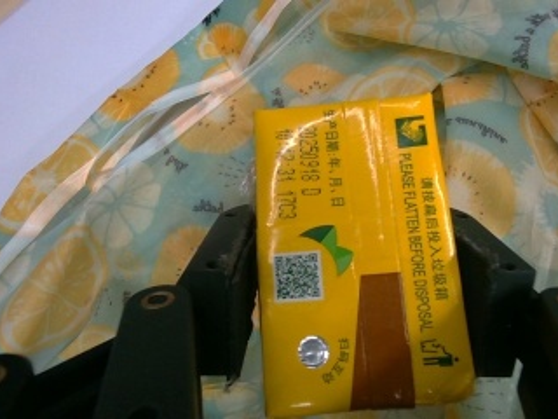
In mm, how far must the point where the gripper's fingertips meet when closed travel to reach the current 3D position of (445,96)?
86

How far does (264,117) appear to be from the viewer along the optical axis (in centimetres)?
9.0

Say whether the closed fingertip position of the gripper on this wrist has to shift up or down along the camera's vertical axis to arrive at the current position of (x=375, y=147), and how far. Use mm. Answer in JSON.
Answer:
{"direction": "up", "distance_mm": 21}

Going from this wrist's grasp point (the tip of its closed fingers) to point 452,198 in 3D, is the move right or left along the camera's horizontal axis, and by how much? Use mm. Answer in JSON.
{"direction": "right", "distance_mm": 48}

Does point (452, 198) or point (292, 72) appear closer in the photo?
point (452, 198)

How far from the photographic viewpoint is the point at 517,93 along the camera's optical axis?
15.0 centimetres

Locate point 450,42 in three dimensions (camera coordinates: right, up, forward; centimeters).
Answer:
(7.2, 7.0, 15.2)

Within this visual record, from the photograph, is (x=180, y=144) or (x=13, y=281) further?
(x=180, y=144)

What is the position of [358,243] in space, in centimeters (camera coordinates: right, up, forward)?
(1.7, -0.7, 8.0)

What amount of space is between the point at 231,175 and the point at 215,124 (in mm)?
27

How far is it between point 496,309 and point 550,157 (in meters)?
0.103

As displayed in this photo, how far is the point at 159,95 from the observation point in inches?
7.19

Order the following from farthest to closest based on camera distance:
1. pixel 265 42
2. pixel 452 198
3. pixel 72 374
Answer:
pixel 265 42
pixel 452 198
pixel 72 374

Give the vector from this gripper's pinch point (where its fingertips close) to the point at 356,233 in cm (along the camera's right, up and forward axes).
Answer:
(-0.2, 0.1, -3.1)

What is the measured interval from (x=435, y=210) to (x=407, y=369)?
0.109 feet

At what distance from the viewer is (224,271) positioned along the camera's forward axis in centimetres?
7.2

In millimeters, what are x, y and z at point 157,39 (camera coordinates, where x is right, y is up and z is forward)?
(-71, 101, 228)

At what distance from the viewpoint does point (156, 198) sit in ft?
0.578

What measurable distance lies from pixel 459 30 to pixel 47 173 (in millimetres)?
188

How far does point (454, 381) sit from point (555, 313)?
0.077 ft

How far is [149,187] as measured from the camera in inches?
6.97

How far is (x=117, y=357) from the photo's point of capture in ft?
0.183

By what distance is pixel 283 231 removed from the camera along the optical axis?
0.082 meters

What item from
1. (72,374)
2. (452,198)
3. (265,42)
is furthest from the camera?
(265,42)

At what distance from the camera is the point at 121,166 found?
17.6cm

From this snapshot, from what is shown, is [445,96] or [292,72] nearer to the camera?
[445,96]
